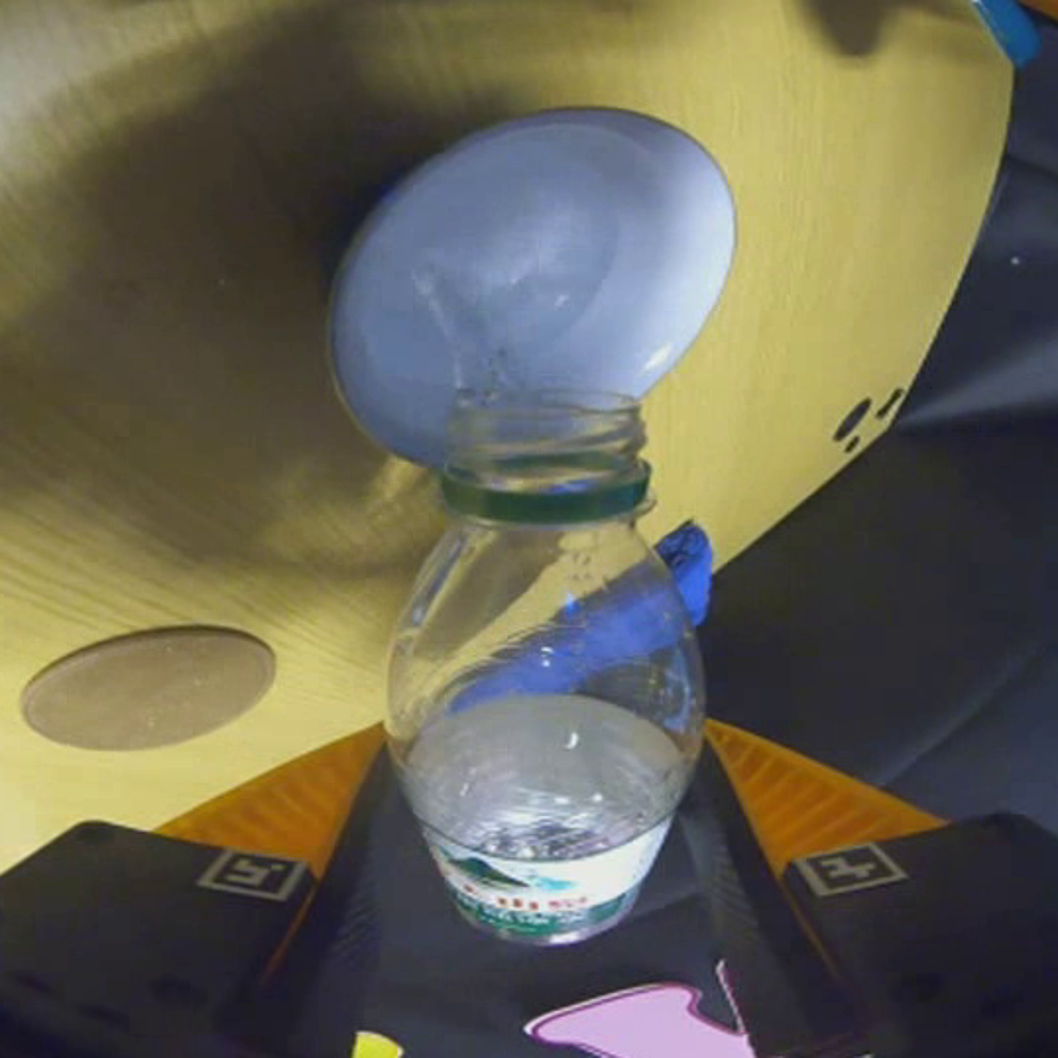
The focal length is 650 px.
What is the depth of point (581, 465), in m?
0.10
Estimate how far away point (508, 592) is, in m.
0.10
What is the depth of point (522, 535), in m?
0.10
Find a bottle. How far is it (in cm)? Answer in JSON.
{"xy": [543, 722], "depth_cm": 10.6}
